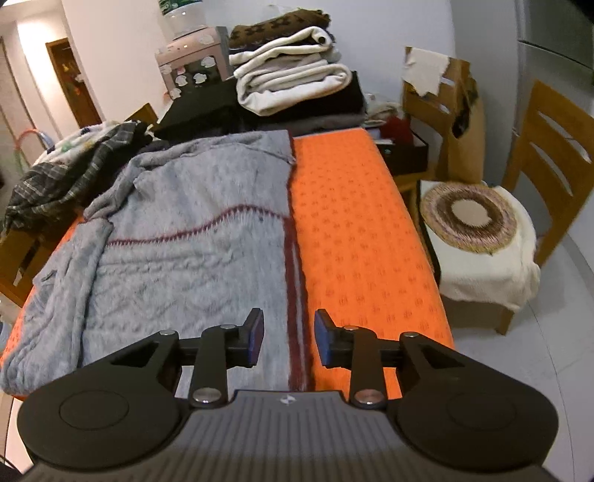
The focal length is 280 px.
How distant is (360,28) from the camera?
3.011 ft

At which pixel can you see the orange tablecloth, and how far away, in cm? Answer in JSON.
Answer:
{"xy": [356, 237], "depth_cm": 33.9}

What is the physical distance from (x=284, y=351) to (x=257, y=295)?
7.5 cm

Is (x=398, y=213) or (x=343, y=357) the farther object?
(x=398, y=213)

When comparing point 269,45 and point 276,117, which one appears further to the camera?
point 276,117

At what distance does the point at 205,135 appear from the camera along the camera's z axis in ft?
2.004

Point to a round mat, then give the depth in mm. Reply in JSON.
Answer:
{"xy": [469, 219], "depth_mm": 755}

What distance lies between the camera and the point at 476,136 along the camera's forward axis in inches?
29.35

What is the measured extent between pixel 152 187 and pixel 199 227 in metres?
0.219

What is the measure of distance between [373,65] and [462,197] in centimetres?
75.0

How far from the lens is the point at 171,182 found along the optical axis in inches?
19.87

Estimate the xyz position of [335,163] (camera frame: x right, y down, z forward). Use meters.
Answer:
(0.080, -0.155, 0.480)

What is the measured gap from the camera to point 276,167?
461 millimetres

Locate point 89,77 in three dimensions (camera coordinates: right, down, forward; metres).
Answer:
(-1.103, -0.939, 0.977)

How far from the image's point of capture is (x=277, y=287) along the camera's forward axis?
0.292 m

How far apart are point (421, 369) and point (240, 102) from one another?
636mm

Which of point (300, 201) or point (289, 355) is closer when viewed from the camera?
point (289, 355)

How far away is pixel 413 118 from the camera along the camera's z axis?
1.109 metres

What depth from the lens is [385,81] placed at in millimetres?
1097
